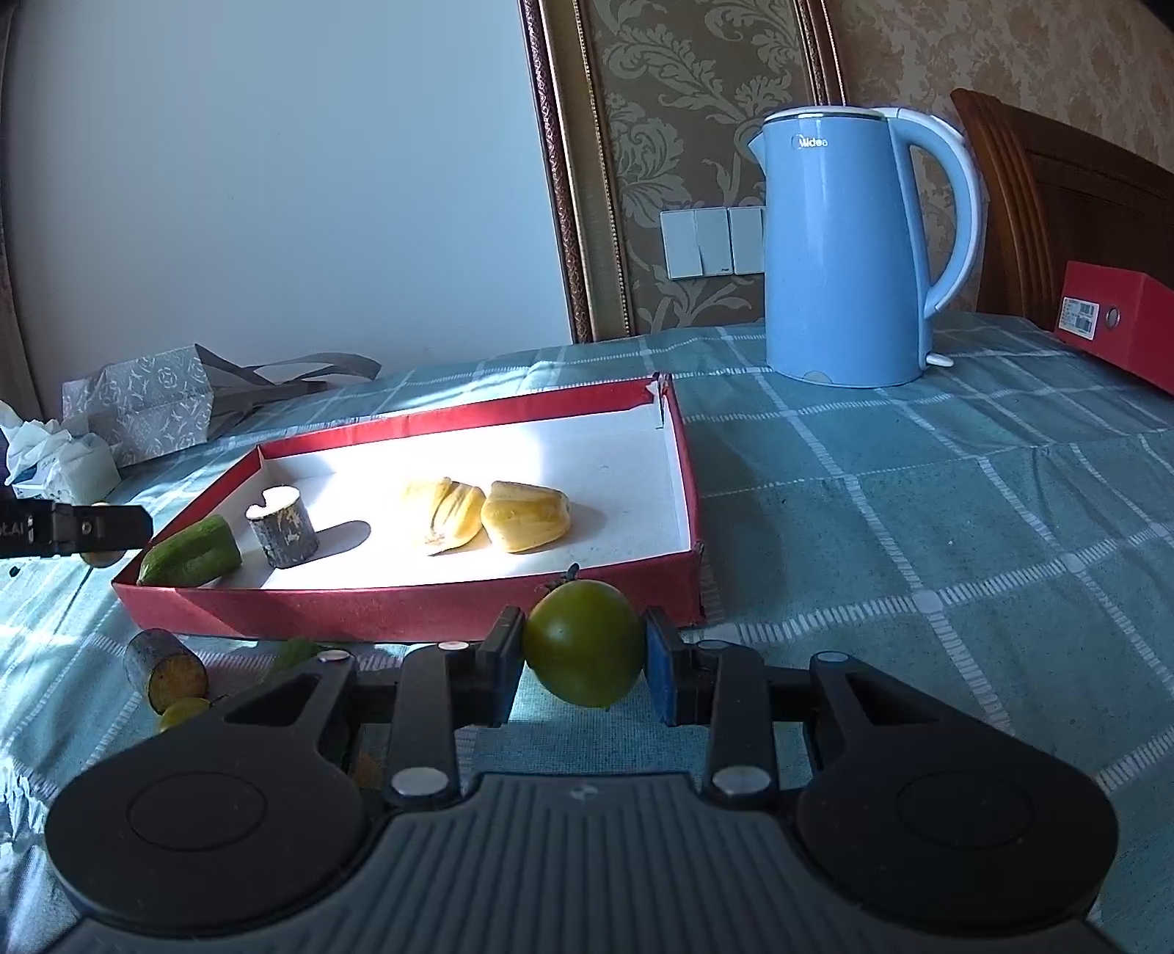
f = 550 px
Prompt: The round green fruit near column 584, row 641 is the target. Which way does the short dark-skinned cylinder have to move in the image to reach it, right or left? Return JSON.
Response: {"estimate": "right"}

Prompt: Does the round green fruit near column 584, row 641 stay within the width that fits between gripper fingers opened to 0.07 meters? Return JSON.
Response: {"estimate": true}

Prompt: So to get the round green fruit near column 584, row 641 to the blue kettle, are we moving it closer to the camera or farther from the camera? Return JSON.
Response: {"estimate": "farther"}

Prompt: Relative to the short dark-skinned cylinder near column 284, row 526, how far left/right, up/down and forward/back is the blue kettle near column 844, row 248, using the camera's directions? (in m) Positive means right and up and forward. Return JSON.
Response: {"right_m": 0.365, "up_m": 0.207, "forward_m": 0.100}

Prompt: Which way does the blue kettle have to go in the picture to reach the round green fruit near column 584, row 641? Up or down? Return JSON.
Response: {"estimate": "down"}

